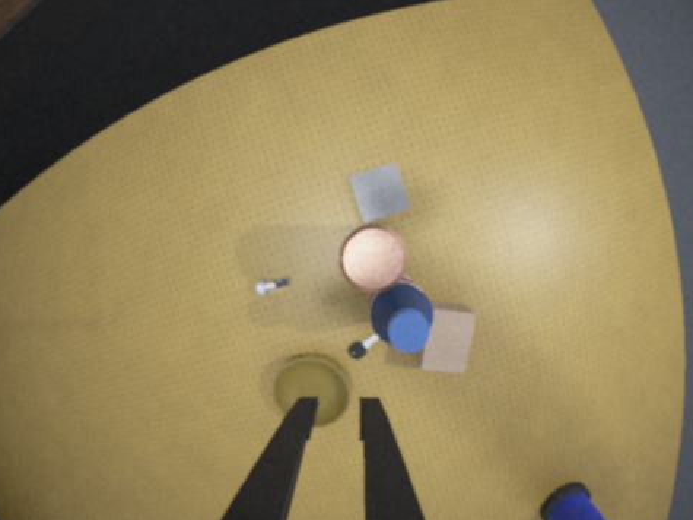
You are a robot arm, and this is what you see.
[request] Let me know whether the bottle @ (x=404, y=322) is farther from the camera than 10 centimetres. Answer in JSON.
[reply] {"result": true}
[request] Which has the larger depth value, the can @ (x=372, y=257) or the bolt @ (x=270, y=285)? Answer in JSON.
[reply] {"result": "bolt"}
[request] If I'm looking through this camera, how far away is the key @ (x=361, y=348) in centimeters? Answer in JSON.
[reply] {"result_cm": 41.4}
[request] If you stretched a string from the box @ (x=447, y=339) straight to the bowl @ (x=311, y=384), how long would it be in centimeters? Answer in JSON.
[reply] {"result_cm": 17.1}
